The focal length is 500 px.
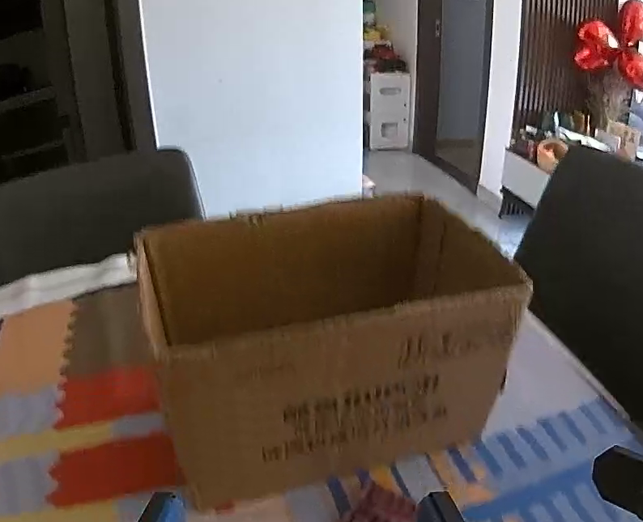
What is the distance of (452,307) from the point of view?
0.901ft

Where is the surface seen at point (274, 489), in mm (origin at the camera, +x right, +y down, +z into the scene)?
(-32, 157, 318)

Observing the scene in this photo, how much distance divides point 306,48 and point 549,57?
163.8 centimetres

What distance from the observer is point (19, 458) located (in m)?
0.344

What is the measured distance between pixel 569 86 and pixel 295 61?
181.2 cm

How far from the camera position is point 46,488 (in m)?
0.320

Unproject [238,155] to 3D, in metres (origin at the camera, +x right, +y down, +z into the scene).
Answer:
(-0.235, -0.312, 1.417)

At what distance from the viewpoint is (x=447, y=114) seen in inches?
139.74

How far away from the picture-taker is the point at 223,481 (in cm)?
29.6

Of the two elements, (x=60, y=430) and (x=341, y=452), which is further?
(x=60, y=430)

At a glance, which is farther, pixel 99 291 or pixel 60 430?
pixel 99 291

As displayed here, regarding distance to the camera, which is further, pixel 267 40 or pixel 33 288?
pixel 267 40

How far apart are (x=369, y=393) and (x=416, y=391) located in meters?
0.034

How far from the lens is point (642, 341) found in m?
0.661

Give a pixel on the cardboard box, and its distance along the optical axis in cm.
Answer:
(331, 344), 26.1 cm

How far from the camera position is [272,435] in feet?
0.936

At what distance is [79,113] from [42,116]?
69.75 inches

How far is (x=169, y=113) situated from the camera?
1.296 m
